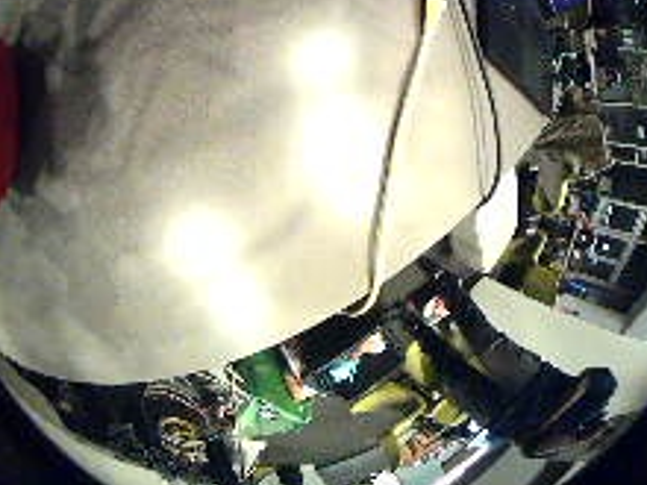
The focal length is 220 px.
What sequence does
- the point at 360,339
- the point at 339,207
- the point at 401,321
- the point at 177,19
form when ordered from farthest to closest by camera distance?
the point at 401,321
the point at 360,339
the point at 339,207
the point at 177,19

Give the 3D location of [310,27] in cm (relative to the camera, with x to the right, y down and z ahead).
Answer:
(-0.8, -10.9, 7.8)

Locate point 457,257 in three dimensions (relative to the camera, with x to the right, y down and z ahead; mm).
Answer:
(896, 157, 1414)

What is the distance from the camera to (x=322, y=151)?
11.6cm

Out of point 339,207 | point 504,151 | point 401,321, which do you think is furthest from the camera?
point 401,321

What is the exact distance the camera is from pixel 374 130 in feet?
0.406

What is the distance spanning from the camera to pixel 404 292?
1.434 m

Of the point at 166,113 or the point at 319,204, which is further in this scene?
the point at 319,204

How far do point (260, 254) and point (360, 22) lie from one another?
153 millimetres

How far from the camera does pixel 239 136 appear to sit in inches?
3.72

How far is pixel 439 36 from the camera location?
0.355 feet

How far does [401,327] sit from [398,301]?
172 mm

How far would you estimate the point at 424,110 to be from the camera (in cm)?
13.3

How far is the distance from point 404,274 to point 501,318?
1076 millimetres

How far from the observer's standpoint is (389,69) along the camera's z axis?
107 millimetres

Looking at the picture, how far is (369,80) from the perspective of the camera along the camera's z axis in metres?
0.106

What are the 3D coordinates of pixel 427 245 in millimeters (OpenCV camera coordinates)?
(98, 8, 204)

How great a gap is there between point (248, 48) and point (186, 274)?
12.5 centimetres

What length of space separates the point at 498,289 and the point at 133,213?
239.7cm

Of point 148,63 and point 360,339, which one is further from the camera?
point 360,339

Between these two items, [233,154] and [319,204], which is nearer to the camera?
[233,154]

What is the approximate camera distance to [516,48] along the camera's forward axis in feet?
0.450

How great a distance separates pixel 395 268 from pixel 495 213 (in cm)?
120.0
